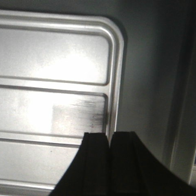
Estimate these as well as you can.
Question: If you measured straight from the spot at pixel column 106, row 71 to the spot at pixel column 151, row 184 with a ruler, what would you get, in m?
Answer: 0.101 m

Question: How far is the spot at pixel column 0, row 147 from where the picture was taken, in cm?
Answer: 18.1 cm

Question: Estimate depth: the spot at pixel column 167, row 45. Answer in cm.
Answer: 15.0 cm

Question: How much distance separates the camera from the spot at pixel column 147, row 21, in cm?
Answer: 14.6 cm

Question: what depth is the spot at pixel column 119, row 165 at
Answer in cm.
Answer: 8.4 cm

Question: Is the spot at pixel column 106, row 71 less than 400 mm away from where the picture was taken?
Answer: yes

